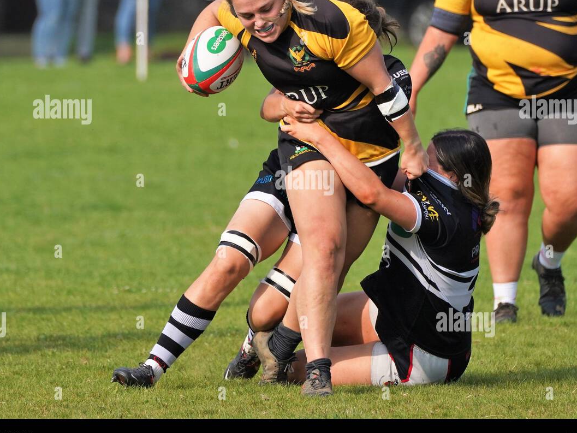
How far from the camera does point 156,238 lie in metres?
9.73

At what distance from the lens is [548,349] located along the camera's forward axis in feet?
20.5

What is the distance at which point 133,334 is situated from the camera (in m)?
6.68

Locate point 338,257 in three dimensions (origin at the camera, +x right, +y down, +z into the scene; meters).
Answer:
(0.23, 0.19, 5.13)

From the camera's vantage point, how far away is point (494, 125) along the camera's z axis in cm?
689

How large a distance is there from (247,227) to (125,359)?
1250 millimetres

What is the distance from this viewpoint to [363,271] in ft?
28.3

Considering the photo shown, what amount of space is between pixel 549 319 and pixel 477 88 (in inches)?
60.3

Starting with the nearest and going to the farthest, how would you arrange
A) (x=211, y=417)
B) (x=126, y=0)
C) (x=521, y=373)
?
1. (x=211, y=417)
2. (x=521, y=373)
3. (x=126, y=0)

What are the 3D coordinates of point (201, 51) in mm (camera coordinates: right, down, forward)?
(-427, -811, 5488)

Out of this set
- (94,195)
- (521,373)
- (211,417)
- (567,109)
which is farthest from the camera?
(94,195)

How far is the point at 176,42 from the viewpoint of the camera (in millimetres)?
22254

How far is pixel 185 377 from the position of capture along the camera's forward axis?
5.73 meters

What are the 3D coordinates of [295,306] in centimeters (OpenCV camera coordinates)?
(3, 43, 530)

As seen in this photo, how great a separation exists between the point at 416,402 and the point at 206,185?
7134 mm

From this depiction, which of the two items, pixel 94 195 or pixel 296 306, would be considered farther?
pixel 94 195

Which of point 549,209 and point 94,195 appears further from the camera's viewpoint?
point 94,195

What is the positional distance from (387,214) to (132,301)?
3.04m

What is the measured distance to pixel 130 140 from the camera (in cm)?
1419

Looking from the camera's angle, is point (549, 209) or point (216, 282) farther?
point (549, 209)

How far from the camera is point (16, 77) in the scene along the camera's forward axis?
58.1 ft

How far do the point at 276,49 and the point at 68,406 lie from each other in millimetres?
1889
